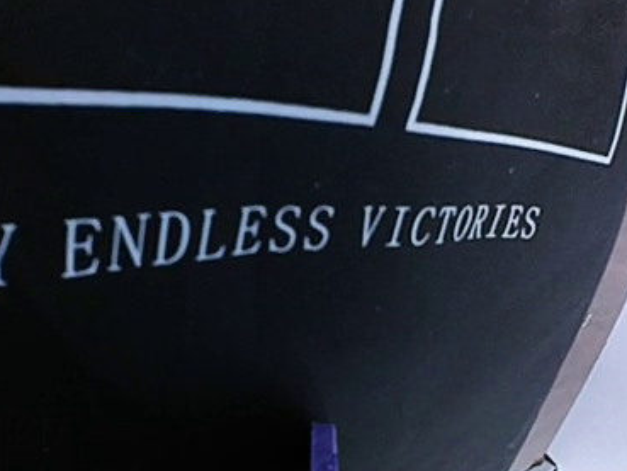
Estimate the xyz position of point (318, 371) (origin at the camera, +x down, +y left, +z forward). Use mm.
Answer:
(23, -1, 97)

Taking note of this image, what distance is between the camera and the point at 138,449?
77mm

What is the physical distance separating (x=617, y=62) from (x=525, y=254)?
52mm

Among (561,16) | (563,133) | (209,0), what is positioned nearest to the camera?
(209,0)

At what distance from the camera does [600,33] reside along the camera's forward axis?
0.111 meters

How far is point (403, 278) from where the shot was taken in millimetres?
102

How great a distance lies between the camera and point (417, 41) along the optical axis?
7.9 cm

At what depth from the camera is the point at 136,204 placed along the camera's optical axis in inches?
2.44

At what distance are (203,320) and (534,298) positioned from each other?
10.3cm

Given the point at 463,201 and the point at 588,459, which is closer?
the point at 463,201

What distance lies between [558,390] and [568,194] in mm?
165

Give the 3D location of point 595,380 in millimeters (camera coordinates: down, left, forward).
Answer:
(88, -173, 317)

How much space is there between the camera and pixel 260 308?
0.267ft

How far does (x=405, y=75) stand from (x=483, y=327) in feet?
0.244

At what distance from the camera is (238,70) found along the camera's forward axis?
0.063 m

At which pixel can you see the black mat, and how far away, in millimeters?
[106,391], 69 millimeters

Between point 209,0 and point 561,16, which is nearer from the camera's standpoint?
point 209,0

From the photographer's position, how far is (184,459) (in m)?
0.084
